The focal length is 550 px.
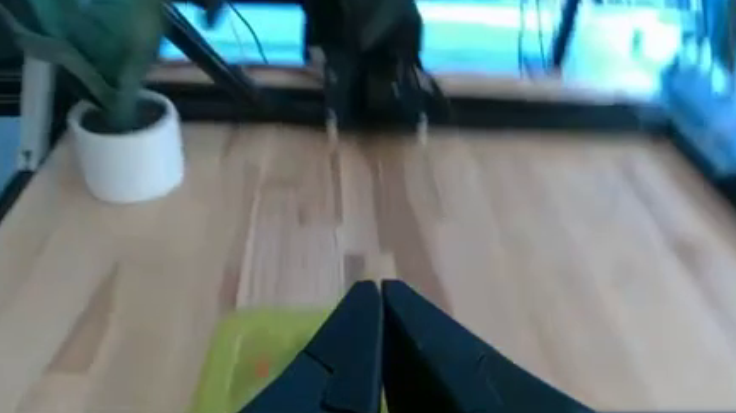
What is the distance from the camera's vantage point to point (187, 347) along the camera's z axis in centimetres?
39.6

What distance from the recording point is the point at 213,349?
39.5 cm

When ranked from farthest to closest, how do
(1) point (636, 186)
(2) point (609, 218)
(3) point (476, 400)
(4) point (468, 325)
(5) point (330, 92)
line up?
(5) point (330, 92), (1) point (636, 186), (2) point (609, 218), (4) point (468, 325), (3) point (476, 400)

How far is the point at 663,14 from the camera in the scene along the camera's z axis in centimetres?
290.5

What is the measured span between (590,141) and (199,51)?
1.559ft

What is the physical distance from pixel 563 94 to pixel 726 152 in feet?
0.65

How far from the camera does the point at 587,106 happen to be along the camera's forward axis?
71.9cm

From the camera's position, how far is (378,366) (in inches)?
2.77

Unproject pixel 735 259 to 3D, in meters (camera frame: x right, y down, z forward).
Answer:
(0.343, 0.049, 0.532)

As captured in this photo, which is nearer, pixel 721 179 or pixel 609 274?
pixel 609 274

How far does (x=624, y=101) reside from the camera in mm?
740

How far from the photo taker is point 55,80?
1.875 ft

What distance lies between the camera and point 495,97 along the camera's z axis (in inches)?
27.98

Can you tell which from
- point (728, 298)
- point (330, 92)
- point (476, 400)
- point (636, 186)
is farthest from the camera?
point (330, 92)

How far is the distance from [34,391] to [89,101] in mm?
253

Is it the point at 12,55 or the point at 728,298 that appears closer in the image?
the point at 728,298

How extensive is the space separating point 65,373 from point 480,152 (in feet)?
1.55

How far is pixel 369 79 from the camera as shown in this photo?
652 millimetres

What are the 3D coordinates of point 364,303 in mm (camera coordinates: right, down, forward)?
(-1, 16, 93)

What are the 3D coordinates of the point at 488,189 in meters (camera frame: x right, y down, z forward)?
(0.126, -0.018, 0.589)

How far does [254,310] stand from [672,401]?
0.31 metres

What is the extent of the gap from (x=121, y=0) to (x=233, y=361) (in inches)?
11.93

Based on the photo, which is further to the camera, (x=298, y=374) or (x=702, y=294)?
(x=702, y=294)
